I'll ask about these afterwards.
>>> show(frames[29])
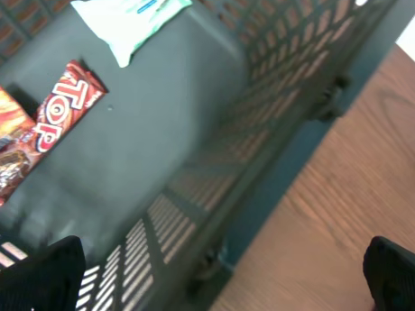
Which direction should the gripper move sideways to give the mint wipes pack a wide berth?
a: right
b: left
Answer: a
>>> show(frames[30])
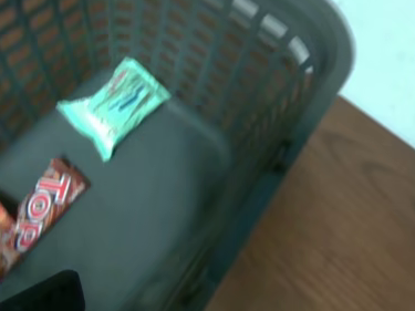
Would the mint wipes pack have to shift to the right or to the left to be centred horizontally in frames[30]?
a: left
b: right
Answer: b
